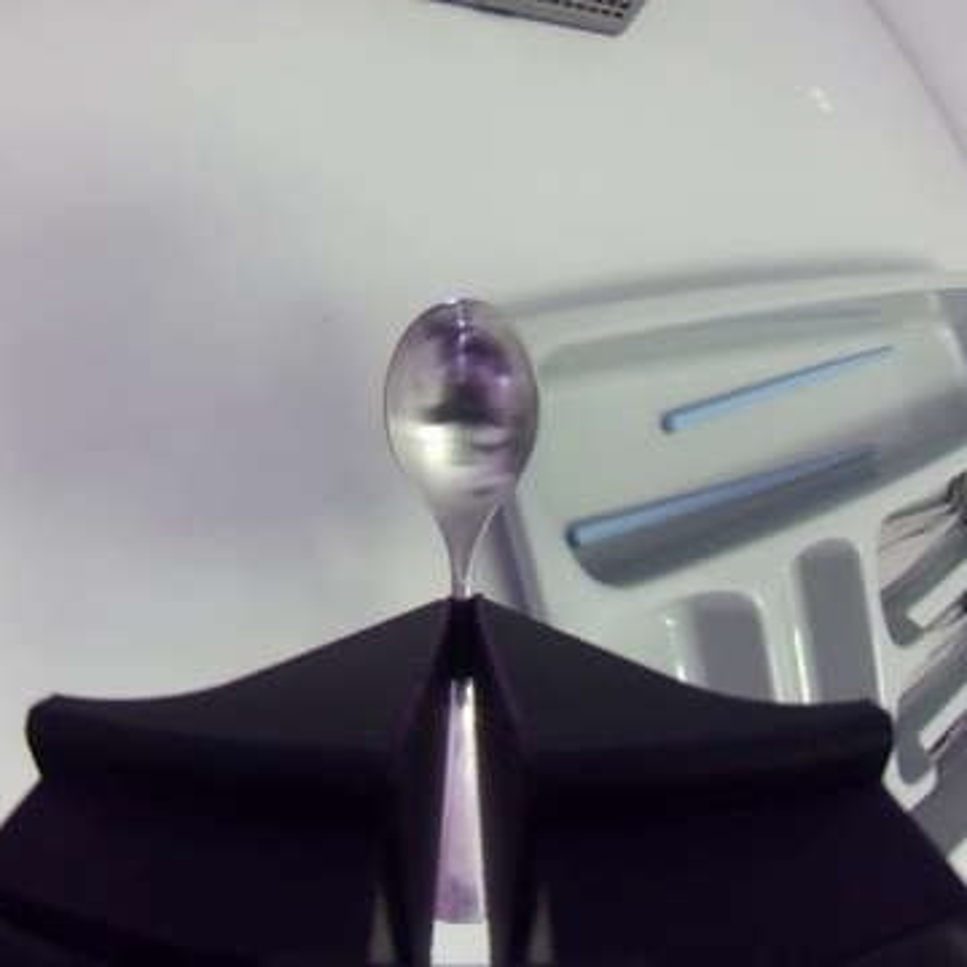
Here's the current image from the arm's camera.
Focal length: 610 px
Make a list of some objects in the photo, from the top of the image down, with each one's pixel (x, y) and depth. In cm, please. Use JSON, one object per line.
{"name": "blue chopstick", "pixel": [678, 420], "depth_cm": 21.5}
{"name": "blue chopstick", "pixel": [670, 509], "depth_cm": 20.9}

